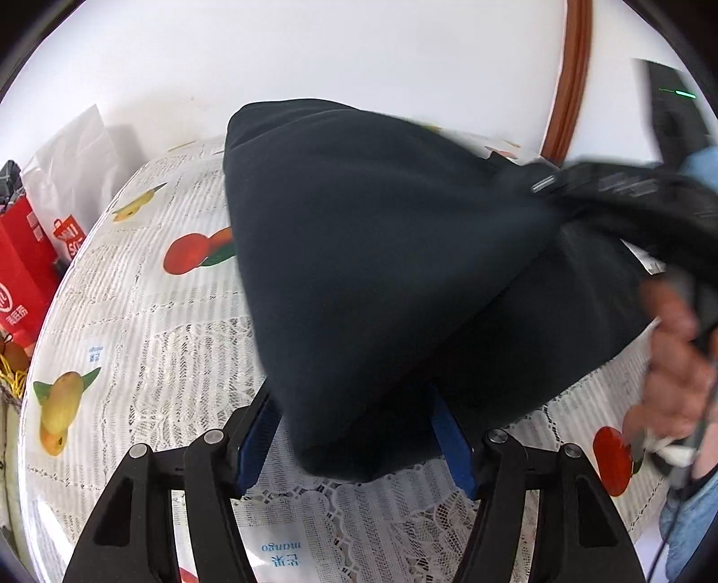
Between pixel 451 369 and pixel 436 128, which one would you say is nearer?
pixel 451 369

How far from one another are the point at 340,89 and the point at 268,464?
1.862 feet

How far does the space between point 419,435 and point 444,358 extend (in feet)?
0.120

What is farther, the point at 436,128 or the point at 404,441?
the point at 436,128

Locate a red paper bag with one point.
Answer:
[22, 269]

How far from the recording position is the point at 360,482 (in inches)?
4.04

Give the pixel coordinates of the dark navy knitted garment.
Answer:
(386, 269)

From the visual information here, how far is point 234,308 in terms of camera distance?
0.520 feet

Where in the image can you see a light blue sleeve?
(686, 524)

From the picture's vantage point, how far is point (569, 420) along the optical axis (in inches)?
4.62

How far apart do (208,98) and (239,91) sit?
6.0 centimetres

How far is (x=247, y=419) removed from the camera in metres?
0.082

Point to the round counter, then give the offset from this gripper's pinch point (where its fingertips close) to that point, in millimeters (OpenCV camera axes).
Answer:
(148,350), offset (-128, -11, 5)

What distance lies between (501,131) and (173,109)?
73.8 cm

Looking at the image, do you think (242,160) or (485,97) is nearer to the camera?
(242,160)

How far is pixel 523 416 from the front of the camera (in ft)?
0.397

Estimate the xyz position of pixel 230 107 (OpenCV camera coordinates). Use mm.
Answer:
(-228, -373, 365)

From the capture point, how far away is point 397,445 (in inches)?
4.30

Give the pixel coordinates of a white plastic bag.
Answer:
(72, 152)

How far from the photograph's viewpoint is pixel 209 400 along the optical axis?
120 mm

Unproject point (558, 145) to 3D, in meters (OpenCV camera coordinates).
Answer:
(0.585, -0.477, 0.523)

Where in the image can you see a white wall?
(359, 54)

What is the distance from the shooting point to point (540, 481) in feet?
0.185
